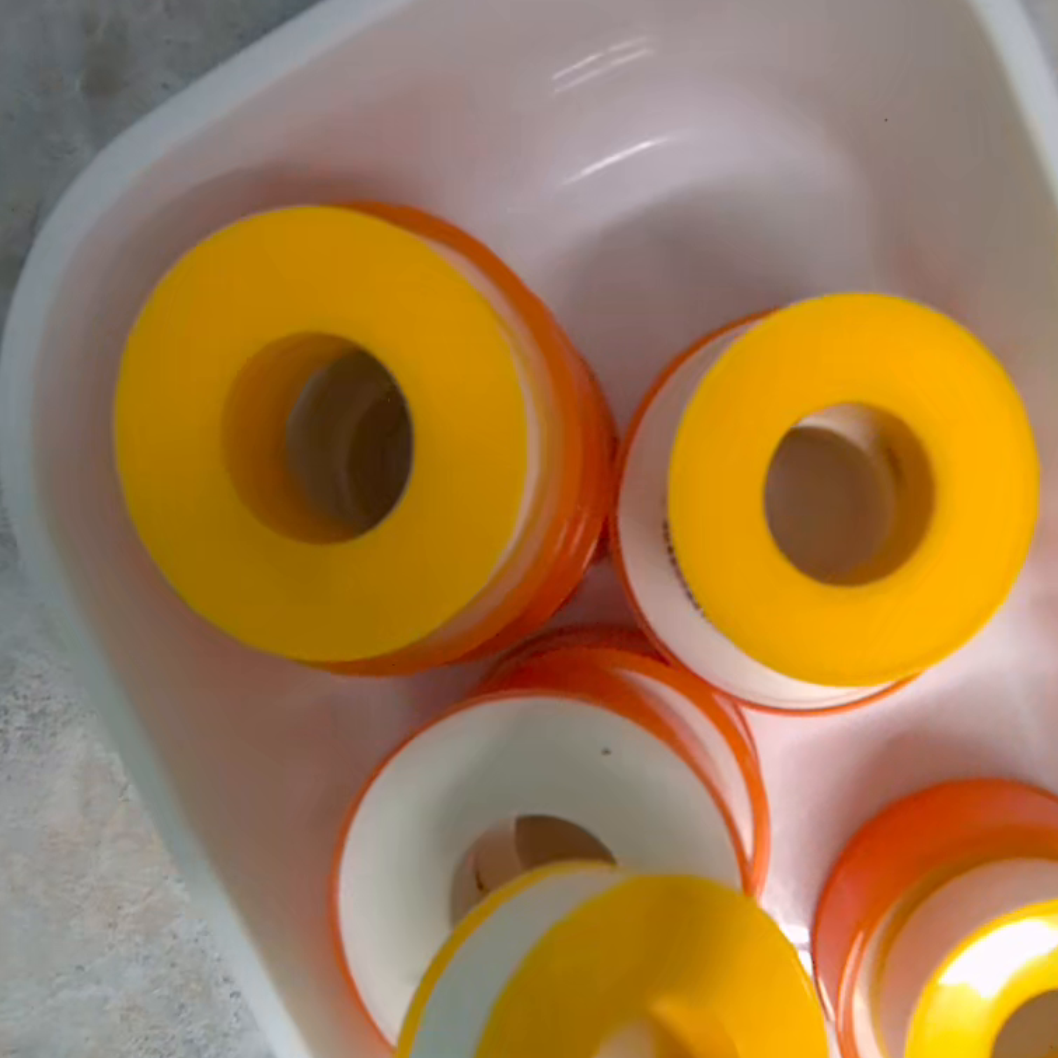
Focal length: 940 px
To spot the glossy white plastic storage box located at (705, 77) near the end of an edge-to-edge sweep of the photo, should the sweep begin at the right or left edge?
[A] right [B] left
B
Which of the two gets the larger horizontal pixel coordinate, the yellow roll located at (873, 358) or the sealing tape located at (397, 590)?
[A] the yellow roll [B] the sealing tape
A
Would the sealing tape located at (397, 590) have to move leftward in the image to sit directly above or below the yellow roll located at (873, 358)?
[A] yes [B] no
B
